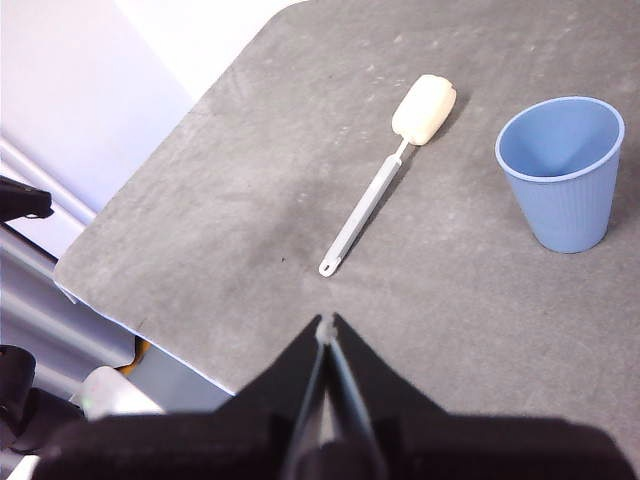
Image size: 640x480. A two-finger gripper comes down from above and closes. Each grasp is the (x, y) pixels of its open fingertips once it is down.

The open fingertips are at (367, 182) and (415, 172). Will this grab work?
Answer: Yes

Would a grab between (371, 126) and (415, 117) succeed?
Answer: No

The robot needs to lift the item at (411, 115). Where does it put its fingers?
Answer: [[388, 153], [419, 158]]

